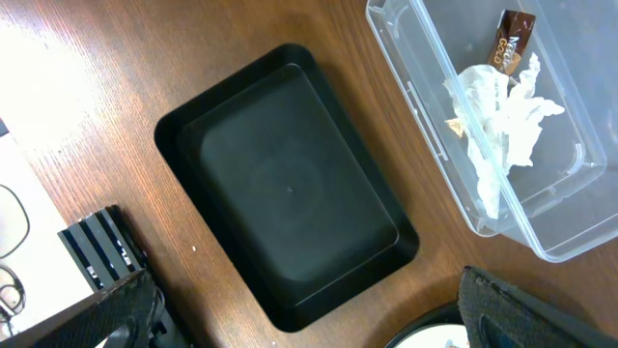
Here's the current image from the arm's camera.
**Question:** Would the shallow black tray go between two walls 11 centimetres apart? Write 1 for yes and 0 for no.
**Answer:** 0

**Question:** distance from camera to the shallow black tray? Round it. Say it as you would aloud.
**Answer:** Thirty-six centimetres

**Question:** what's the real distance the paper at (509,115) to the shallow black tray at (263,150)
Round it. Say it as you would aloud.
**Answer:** Twenty-eight centimetres

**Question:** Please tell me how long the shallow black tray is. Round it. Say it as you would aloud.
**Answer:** Twenty-eight centimetres

